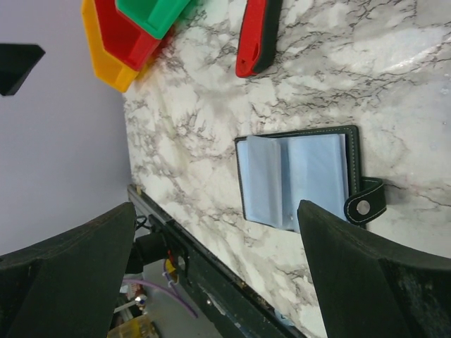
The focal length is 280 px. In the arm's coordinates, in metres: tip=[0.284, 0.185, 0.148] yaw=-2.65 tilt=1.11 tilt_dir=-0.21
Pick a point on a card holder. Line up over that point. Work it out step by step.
Card holder: pixel (284, 172)
Spot straight below the gripper: (352, 172)
Gap right in the picture ≈ -0.070 m
Gap up in the picture ≈ -0.015 m
Picture right, in the arm's axes = (cos(yaw), sin(yaw)) = (cos(-2.65), sin(-2.65)) = (-0.882, -0.472)
Picture up, in the arm's axes = (-sin(yaw), cos(yaw)) = (0.472, -0.882)
Move = gap right × picture right + gap up × picture up = -0.070 × (-0.882, -0.472) + (-0.015) × (0.472, -0.882) = (0.055, 0.046) m
Target = tip + move = (0.284, 0.185) + (0.055, 0.046) = (0.339, 0.231) m
Distance to move = √(0.055² + 0.046²) = 0.072 m
Lined up before the move (within 0.02 m)? 0.072 ≥ 0.02, so no
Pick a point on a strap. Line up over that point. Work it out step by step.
Strap: pixel (365, 205)
Spot straight below the gripper: (352, 172)
Gap right in the picture ≈ 0.023 m
Gap up in the picture ≈ -0.017 m
Picture right, in the arm's axes = (cos(yaw), sin(yaw)) = (cos(-2.65), sin(-2.65)) = (-0.882, -0.472)
Picture up, in the arm's axes = (-sin(yaw), cos(yaw)) = (0.472, -0.882)
Move = gap right × picture right + gap up × picture up = 0.023 × (-0.882, -0.472) + (-0.017) × (0.472, -0.882) = (-0.028, 0.004) m
Target = tip + move = (0.284, 0.185) + (-0.028, 0.004) = (0.256, 0.189) m
Distance to move = √((-0.028)² + 0.004²) = 0.028 m
Lined up before the move (within 0.02 m)? 0.028 ≥ 0.02, so no
